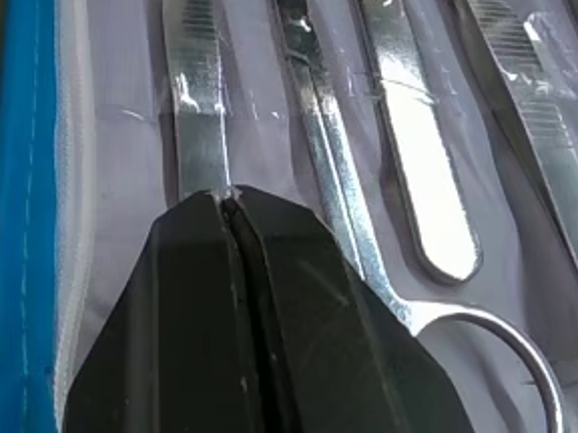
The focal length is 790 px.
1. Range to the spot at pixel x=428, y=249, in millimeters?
Approx. 124 millimetres.
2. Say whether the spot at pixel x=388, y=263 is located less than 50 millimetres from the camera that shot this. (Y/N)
N.
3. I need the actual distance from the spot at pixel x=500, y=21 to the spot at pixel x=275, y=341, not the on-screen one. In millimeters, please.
Approx. 112 millimetres.
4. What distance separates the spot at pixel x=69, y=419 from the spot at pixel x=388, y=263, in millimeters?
Approx. 70 millimetres.
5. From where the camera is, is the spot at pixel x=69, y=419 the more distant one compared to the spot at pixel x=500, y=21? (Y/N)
N.
